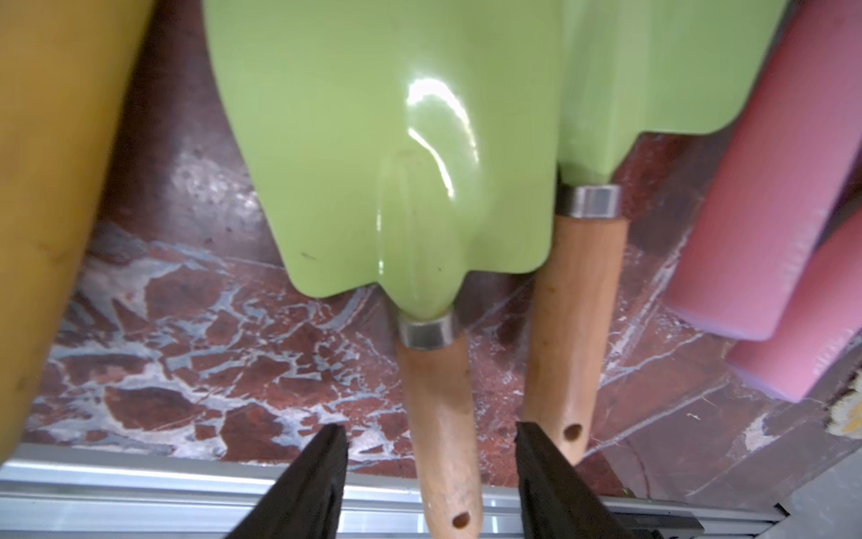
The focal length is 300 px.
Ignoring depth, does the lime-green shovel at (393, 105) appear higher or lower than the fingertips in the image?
higher
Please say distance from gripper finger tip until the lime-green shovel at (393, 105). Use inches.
3.5 inches
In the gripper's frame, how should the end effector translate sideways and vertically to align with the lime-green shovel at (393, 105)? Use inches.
0.3 inches to the left and 3.5 inches up
